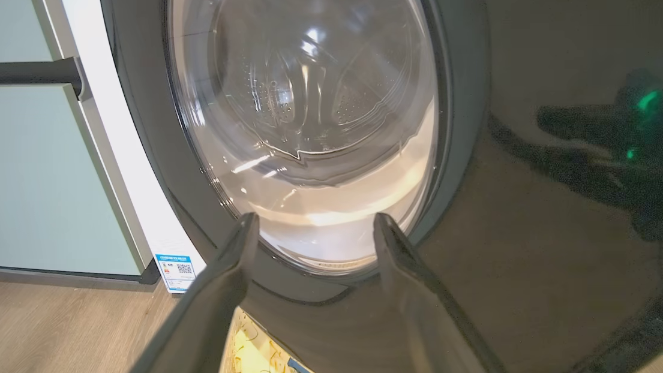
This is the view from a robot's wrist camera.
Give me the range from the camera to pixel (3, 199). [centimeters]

45.1 cm

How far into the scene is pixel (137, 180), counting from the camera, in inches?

17.3 in

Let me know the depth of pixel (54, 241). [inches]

20.2 in

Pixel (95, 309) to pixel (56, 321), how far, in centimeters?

7.7 cm

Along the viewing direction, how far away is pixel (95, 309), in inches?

23.9 in

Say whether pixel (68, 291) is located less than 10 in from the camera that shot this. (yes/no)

No

